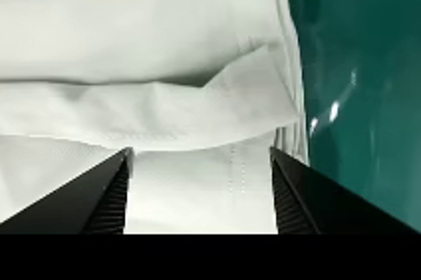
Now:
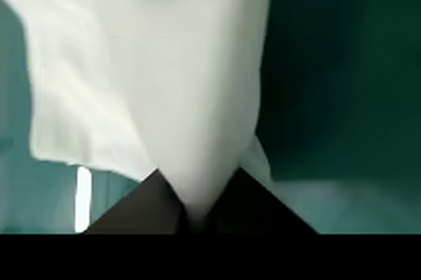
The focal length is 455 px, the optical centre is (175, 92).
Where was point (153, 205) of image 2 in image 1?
on the gripper
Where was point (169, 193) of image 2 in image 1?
on the gripper
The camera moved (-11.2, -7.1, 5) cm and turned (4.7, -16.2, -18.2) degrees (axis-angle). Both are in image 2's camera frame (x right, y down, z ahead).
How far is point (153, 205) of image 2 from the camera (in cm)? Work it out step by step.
Same point in image 1: it moves with the camera, so can't triangulate
Depth by eye ≈ 12.0 cm
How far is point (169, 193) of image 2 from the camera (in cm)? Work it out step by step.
Same point in image 1: it moves with the camera, so can't triangulate
Depth by eye ≈ 13.4 cm
